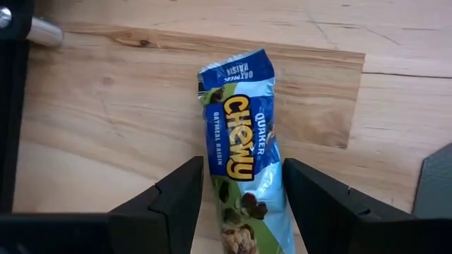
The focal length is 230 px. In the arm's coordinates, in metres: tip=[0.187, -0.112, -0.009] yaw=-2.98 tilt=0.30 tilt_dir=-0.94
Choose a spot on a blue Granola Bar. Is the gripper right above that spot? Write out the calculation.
Blue Granola Bar: at (243, 152)
Going straight down, the gripper lands at: (249, 169)
Error right in the image: about -0.001 m
Error up in the image: about 0.010 m
Image right, in the arm's axes = (cos(yaw), sin(yaw)) = (cos(-2.98), sin(-2.98)) = (-0.987, -0.161)
Image up, in the arm's axes = (-sin(yaw), cos(yaw)) = (0.161, -0.987)
Move = error right * image right + error up * image up = -0.001 * (-0.987, -0.161) + 0.010 * (0.161, -0.987) = (0.003, -0.010) m
New position = tip + move = (0.187, -0.112) + (0.003, -0.010) = (0.190, -0.122) m
Distance to move = sqrt(0.003^2 + (-0.010)^2) = 0.010 m
Lined up (within 0.02 m)? 0.010 < 0.02, so yes
